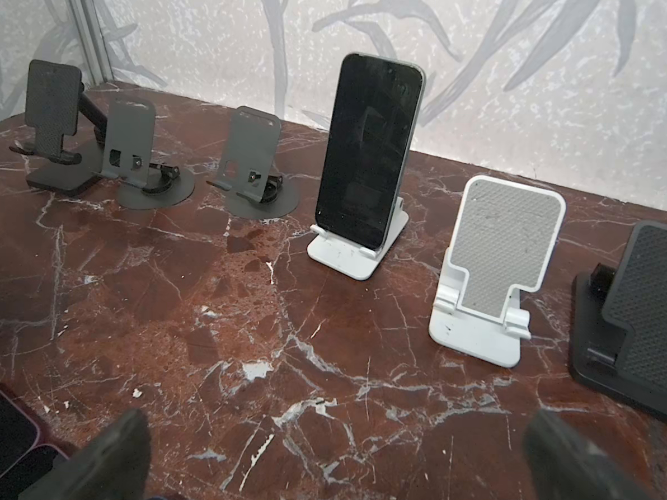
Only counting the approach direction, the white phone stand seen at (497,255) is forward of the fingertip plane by 17.0 cm.
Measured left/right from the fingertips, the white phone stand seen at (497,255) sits 11.7 cm right.
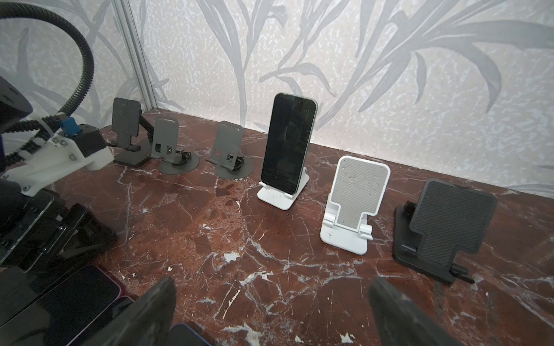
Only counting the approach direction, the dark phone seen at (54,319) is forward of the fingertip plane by 5.3 cm.
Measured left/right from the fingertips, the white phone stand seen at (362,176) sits 12.3 cm right.
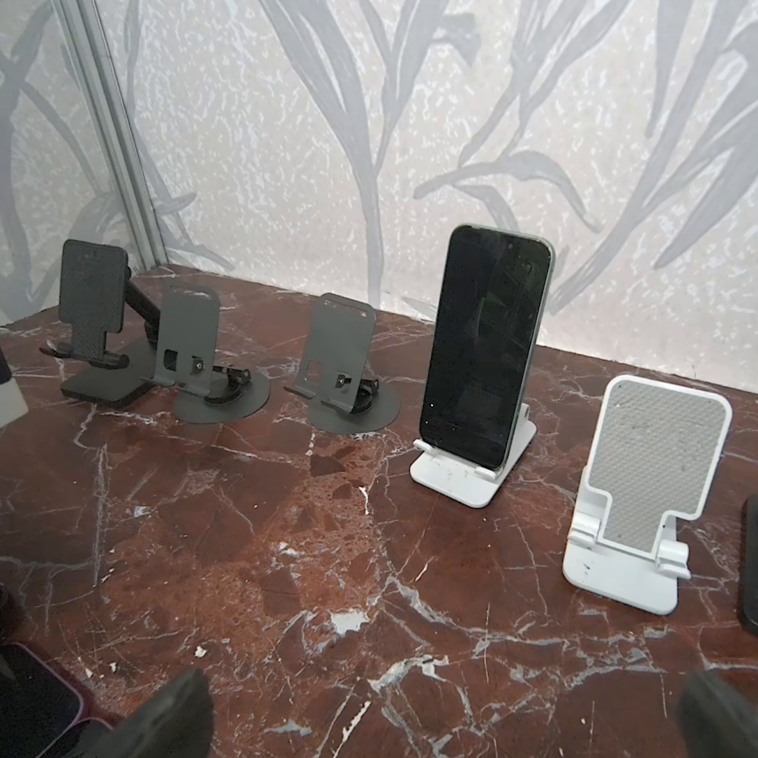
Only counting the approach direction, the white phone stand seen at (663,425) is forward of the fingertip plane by 17.6 cm.
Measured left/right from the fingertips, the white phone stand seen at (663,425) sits 12.3 cm right.
